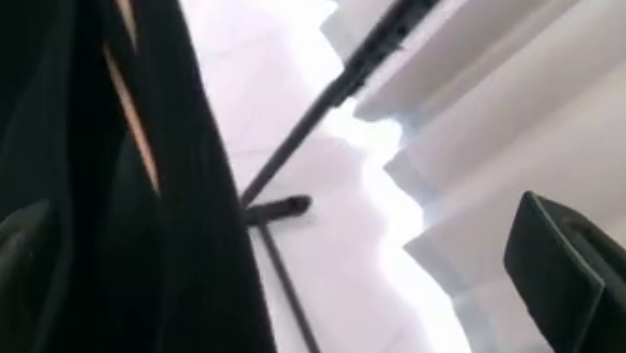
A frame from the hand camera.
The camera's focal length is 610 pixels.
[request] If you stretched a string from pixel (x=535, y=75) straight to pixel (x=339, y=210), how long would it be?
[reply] Somewhere around 0.471 m.
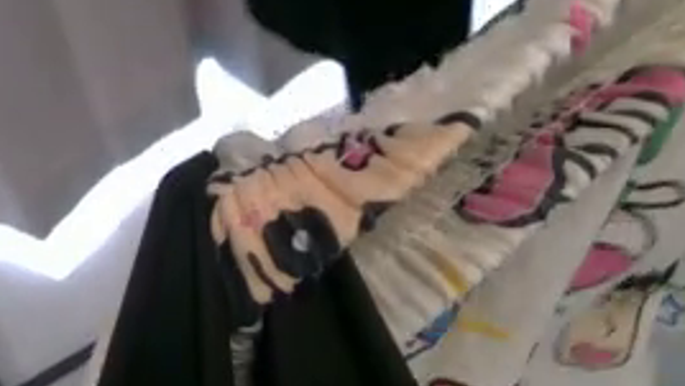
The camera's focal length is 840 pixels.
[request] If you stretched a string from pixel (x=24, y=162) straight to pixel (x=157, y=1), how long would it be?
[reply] Somewhere around 0.296 m.
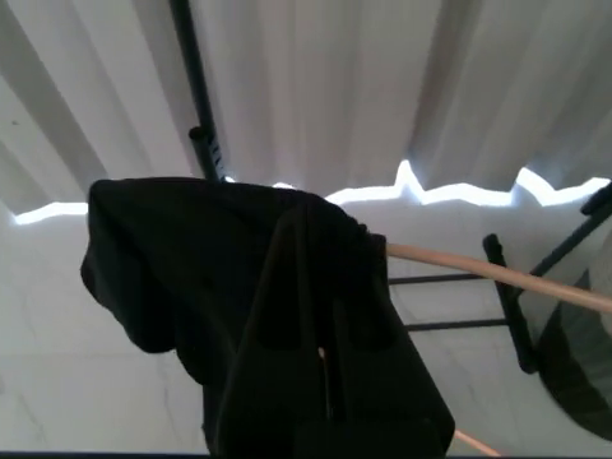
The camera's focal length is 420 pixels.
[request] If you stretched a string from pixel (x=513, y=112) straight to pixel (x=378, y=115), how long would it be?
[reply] Somewhere around 0.355 m.
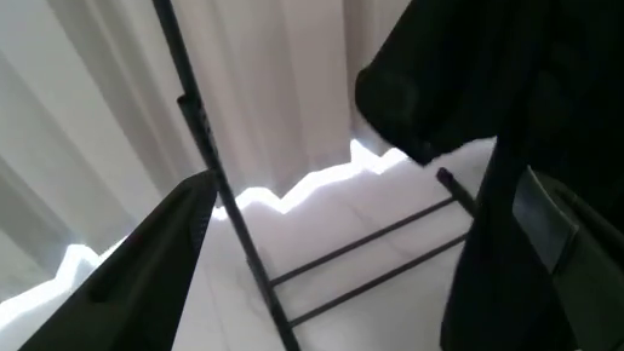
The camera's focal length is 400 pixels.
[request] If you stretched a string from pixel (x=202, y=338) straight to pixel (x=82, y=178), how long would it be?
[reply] Somewhere around 0.521 m.
